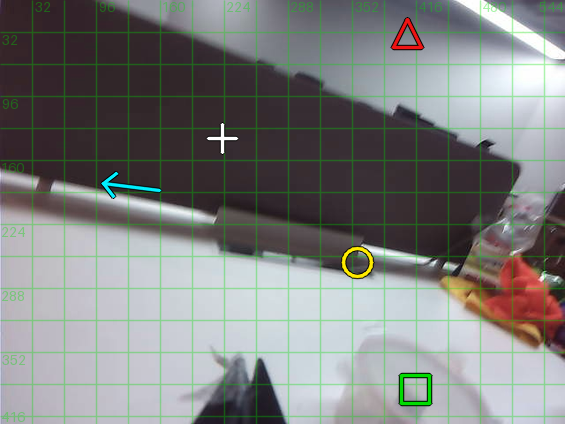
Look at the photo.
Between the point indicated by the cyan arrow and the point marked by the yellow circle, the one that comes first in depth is the point indicated by the cyan arrow.
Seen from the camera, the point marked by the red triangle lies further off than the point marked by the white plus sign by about 255.3 cm.
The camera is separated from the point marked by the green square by 46.7 cm.
